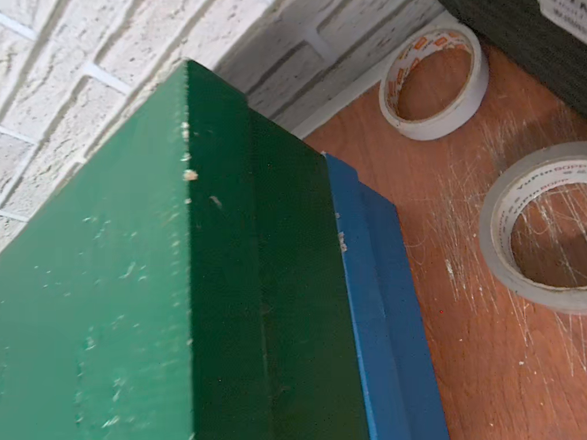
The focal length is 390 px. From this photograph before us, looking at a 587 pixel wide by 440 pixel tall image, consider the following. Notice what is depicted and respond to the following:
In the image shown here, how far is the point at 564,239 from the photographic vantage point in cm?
26.7

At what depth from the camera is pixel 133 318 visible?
172 millimetres

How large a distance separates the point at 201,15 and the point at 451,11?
0.222m

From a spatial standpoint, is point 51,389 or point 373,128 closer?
point 51,389

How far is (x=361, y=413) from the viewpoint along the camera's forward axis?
0.673 feet

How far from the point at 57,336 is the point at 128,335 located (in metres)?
0.089

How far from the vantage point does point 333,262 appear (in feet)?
0.770

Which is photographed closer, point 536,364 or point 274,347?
point 274,347

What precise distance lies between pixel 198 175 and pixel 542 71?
237 mm

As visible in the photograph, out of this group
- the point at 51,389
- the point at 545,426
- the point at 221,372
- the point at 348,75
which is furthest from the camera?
the point at 348,75

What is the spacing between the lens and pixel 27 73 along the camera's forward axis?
1.305 ft

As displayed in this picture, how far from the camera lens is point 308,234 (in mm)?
224

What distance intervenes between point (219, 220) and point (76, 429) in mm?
123

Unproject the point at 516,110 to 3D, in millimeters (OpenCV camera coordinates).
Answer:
(175, -79, 312)

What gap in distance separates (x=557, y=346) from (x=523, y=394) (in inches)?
1.53

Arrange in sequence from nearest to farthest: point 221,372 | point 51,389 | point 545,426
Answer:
point 221,372, point 51,389, point 545,426

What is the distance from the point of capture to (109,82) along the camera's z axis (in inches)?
16.59

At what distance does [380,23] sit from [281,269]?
12.43 inches

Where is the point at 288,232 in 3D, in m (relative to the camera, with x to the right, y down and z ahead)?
(-0.003, 0.007, 0.209)

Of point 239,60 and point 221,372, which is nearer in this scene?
point 221,372

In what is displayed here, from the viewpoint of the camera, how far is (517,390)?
264 millimetres

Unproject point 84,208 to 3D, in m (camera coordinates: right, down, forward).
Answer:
(-0.126, -0.005, 0.238)

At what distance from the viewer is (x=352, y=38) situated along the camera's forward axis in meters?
0.422
